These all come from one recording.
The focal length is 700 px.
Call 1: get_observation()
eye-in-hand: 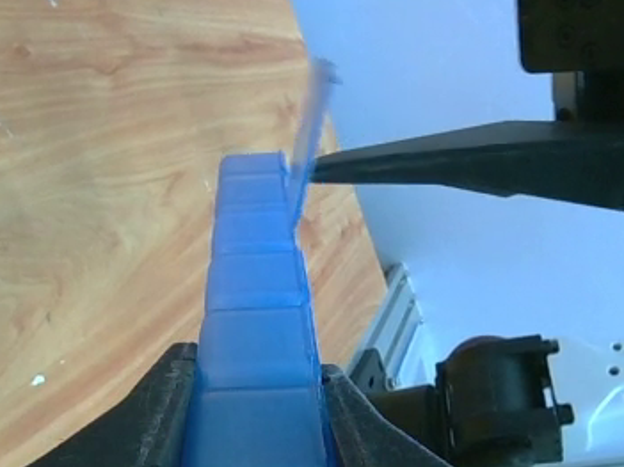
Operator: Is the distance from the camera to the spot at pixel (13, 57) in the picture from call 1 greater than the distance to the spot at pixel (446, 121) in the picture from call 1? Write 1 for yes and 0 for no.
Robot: 0
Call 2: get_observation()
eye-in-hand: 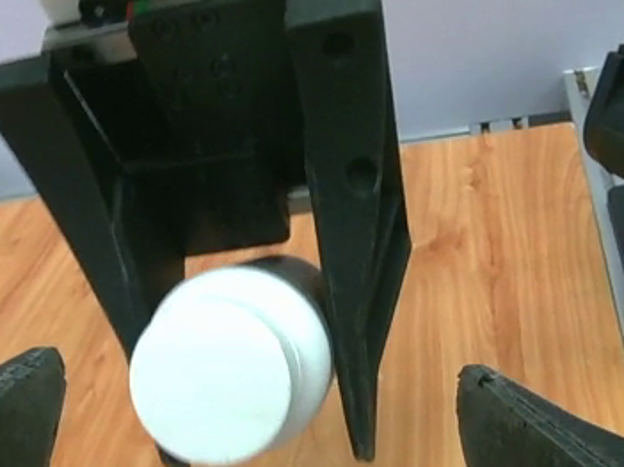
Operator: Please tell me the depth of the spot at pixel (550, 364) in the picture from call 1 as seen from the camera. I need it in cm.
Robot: Roughly 45.7 centimeters
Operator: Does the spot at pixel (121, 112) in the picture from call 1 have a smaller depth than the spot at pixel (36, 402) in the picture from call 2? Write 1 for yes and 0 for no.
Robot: 0
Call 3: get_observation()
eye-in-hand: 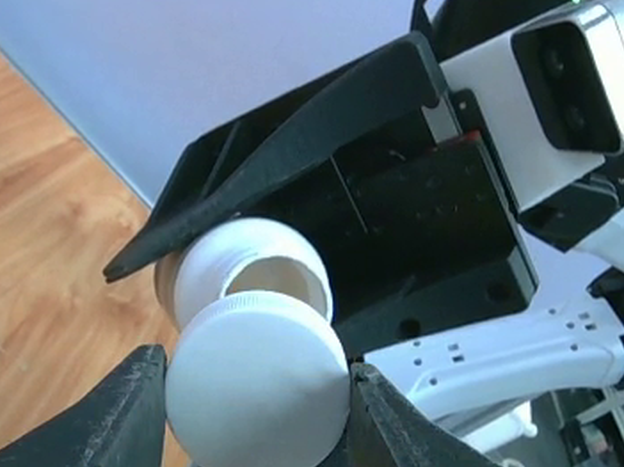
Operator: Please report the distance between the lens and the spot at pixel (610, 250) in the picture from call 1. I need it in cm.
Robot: Roughly 74.2 centimeters
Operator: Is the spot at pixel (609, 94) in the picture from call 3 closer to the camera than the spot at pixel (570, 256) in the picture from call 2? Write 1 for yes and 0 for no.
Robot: 1
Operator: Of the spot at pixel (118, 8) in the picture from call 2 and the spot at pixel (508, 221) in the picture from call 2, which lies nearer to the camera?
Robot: The spot at pixel (118, 8) in the picture from call 2
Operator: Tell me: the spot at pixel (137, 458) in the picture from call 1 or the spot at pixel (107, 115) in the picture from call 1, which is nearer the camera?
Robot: The spot at pixel (137, 458) in the picture from call 1
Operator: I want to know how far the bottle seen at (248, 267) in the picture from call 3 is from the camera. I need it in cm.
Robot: Roughly 20.3 centimeters
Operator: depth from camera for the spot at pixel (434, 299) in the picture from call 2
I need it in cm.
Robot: Roughly 49.5 centimeters
